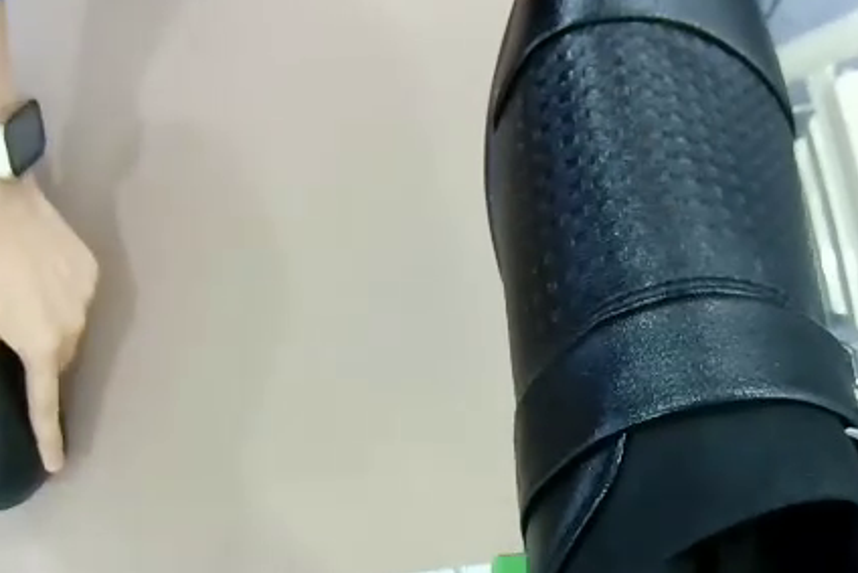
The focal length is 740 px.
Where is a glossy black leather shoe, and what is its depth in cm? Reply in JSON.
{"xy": [695, 478], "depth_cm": 10.7}
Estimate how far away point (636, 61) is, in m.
0.138
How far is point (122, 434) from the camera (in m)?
0.423
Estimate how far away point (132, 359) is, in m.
0.417
